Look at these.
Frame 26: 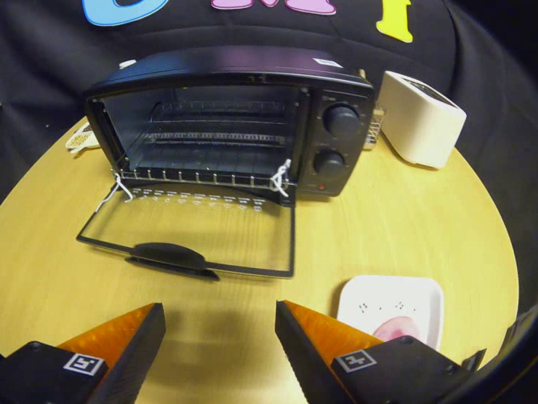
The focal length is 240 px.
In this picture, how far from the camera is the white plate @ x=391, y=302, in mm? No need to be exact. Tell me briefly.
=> The estimated depth of the white plate @ x=391, y=302 from the camera is 230 millimetres.
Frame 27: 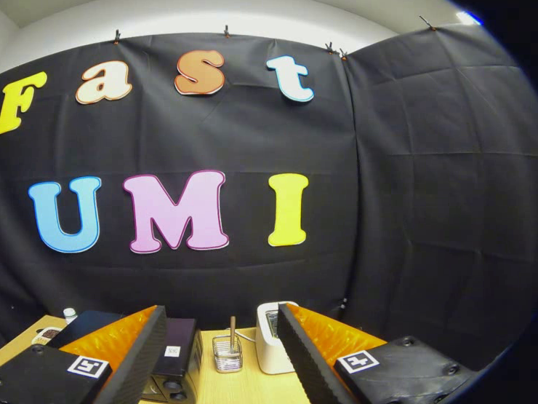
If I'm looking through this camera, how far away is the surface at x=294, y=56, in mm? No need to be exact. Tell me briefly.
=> The distance between the lens and the surface at x=294, y=56 is 853 millimetres.
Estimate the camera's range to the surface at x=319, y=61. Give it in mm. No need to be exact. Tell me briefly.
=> The z-distance from the camera to the surface at x=319, y=61 is 895 millimetres.
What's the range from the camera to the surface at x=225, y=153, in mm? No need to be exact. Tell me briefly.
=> Seen from the camera, the surface at x=225, y=153 lies at a depth of 776 millimetres.
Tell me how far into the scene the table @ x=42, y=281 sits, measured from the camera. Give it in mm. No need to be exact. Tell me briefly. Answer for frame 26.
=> From the lens, the table @ x=42, y=281 is about 209 millimetres away.
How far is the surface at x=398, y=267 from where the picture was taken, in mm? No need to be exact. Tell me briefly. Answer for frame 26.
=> Along the camera's viewing axis, the surface at x=398, y=267 is 275 millimetres out.
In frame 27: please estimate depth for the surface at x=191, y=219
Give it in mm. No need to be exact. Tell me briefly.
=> The camera sees the surface at x=191, y=219 at a depth of 737 millimetres.
